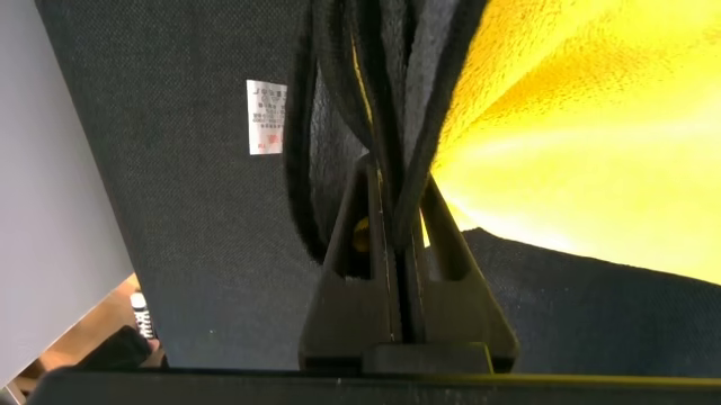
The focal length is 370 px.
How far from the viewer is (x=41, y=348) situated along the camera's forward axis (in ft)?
0.933

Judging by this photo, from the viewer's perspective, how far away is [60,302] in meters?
0.288

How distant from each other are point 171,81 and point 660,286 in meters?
0.287

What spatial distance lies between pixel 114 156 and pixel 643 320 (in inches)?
13.04

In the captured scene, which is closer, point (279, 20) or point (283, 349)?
point (279, 20)

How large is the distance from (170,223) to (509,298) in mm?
222

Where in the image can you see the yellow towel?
[586, 124]

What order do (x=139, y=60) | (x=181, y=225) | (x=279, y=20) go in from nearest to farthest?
(x=279, y=20) → (x=139, y=60) → (x=181, y=225)

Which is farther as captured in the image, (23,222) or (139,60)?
(23,222)

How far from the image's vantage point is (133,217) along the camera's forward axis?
25.1cm

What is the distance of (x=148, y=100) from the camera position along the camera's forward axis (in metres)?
0.208

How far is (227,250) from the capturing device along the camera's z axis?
0.244m

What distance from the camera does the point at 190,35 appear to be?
186 mm

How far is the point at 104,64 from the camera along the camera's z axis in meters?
0.204

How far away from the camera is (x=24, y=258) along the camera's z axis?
0.257 meters

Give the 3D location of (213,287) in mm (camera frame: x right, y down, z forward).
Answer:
(-101, 63, 262)

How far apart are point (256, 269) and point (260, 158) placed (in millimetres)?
81

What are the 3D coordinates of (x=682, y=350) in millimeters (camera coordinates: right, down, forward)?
(185, 84, 203)
